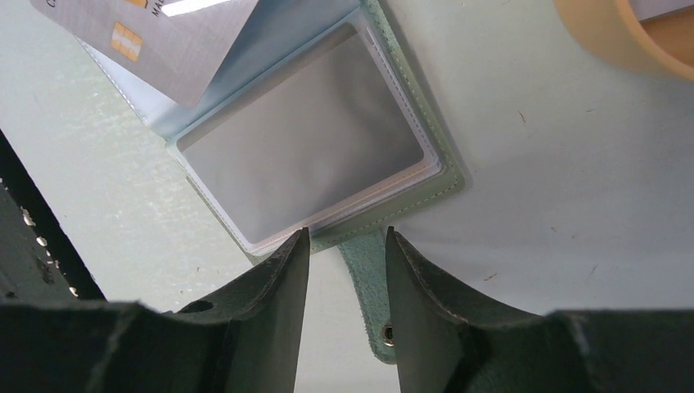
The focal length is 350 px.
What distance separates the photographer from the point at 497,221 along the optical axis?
0.473ft

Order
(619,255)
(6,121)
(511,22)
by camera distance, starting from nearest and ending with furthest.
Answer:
(511,22)
(619,255)
(6,121)

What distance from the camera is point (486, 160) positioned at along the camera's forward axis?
0.14 m

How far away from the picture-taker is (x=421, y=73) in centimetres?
12.6

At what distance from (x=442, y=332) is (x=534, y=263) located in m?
0.11

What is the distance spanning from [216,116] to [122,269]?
11.5cm

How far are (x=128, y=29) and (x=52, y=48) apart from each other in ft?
0.22

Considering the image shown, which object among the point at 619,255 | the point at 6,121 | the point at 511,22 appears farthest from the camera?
the point at 6,121

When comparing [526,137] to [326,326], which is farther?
[326,326]

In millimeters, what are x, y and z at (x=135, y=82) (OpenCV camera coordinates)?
(-81, -43, 132)

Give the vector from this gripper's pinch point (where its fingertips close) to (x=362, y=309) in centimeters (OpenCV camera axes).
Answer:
(0.7, 3.4, 0.9)

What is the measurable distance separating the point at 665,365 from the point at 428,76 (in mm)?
112

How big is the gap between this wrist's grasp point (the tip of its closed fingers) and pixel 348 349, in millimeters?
74

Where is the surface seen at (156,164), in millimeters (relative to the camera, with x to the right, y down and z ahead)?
(-88, -15, 160)

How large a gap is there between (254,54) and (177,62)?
2.6cm

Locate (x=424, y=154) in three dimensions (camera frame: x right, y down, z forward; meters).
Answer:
(0.027, -0.015, 0.129)

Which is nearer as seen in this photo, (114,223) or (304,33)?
(304,33)

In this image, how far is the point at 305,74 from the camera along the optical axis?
0.12m

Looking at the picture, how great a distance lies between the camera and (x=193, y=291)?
0.616ft

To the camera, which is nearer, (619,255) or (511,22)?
(511,22)

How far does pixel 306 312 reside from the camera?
0.18m

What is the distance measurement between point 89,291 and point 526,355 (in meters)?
0.24

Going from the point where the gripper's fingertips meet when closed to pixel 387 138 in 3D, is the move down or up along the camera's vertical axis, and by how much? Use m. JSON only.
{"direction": "up", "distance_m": 0.038}

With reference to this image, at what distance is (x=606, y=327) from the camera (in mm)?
32

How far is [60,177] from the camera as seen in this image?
17.1 cm

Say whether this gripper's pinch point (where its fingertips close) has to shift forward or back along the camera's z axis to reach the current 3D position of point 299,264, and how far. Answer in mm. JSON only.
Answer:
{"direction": "back", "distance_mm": 32}

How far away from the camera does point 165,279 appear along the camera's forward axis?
0.19 metres
